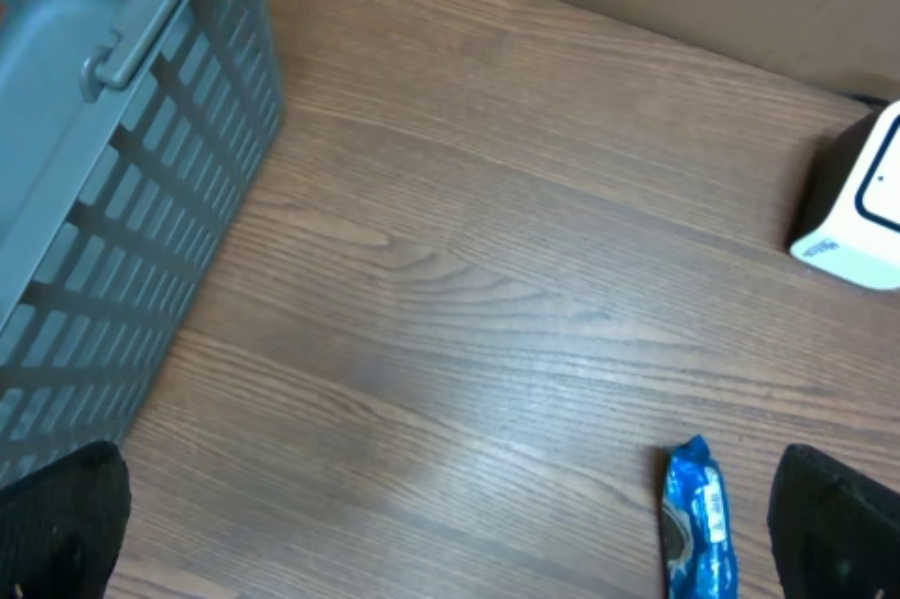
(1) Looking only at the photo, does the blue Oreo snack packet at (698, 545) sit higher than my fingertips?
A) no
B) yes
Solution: A
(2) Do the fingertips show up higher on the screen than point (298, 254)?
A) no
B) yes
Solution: A
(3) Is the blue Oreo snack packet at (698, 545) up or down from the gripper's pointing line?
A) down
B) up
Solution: A
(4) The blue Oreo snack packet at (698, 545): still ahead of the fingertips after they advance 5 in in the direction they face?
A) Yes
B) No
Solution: A
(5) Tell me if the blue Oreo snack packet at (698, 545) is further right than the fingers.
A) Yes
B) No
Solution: A
